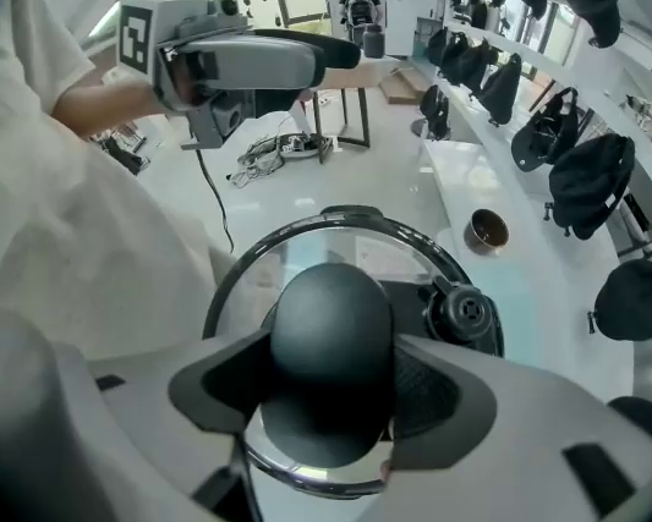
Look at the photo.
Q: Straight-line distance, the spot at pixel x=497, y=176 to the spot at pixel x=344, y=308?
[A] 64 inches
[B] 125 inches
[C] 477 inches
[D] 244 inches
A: [A] 64 inches
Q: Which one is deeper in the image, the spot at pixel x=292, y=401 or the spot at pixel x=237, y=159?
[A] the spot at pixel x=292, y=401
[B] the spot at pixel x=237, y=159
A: [B] the spot at pixel x=237, y=159
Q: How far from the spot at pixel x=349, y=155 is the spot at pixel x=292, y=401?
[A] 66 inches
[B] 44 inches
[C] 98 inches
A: [A] 66 inches
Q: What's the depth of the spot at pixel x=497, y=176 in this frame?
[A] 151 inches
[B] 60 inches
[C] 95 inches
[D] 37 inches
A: [D] 37 inches
